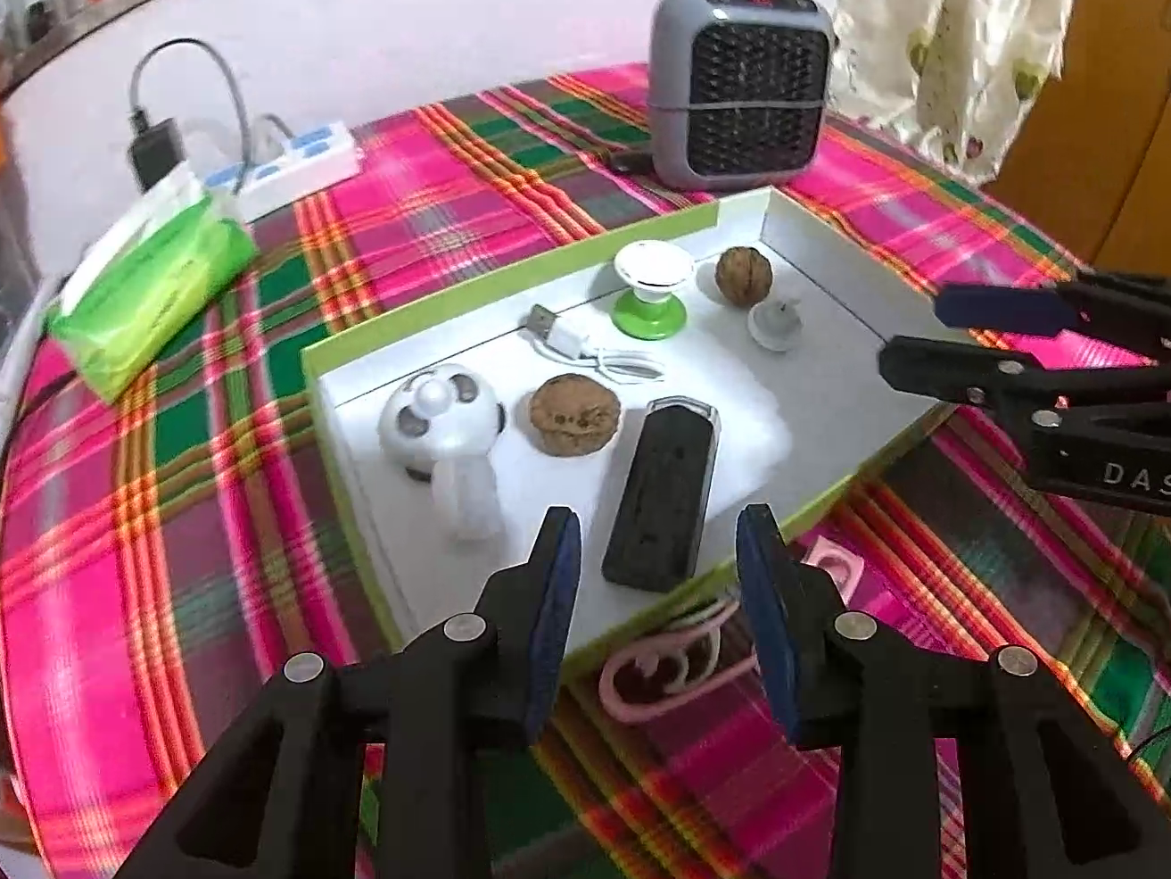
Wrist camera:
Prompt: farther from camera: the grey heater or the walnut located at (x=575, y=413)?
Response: Comparing the grey heater with the walnut located at (x=575, y=413), the object at greater depth is the grey heater.

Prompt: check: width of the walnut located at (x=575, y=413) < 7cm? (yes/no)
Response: yes

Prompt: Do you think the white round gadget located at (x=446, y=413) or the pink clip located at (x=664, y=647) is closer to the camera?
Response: Between the white round gadget located at (x=446, y=413) and the pink clip located at (x=664, y=647), the one more in the foreground is the pink clip.

